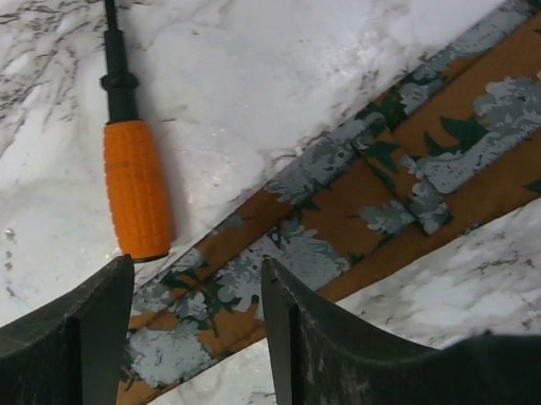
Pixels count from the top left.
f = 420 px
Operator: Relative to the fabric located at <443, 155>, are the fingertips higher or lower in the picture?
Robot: Lower
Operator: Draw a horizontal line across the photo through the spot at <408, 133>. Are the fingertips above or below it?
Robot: Below
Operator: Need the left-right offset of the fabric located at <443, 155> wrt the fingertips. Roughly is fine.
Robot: Right 0.10 metres
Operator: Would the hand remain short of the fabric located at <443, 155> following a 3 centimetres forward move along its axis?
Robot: Yes
